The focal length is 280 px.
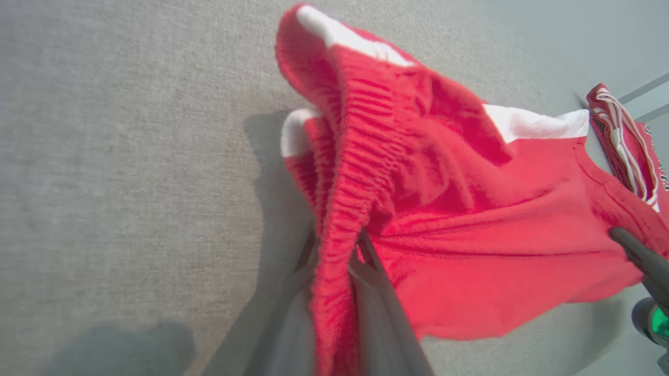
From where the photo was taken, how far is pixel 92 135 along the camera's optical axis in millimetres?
101

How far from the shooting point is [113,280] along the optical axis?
0.091 metres

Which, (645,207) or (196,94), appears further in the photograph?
(645,207)

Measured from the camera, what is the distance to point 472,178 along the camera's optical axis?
142 mm

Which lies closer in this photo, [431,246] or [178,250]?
[178,250]

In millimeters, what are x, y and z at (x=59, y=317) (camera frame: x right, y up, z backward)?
(-84, -39, -82)

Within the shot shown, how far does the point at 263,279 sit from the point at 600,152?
0.427 metres

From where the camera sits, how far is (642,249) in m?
0.205

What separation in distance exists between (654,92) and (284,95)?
159.3 cm

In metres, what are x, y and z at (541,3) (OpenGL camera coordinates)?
(0.552, 0.496, -0.749)

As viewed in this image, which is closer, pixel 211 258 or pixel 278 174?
pixel 211 258

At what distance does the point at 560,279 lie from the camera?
174 mm

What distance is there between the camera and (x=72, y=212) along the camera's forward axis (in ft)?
0.300

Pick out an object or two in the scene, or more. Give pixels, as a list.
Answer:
- waistband (336, 257)

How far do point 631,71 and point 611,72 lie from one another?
0.253 ft

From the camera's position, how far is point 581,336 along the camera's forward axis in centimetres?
21.5

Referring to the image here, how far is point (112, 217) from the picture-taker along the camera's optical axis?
0.096 m

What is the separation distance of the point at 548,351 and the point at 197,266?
0.239 m
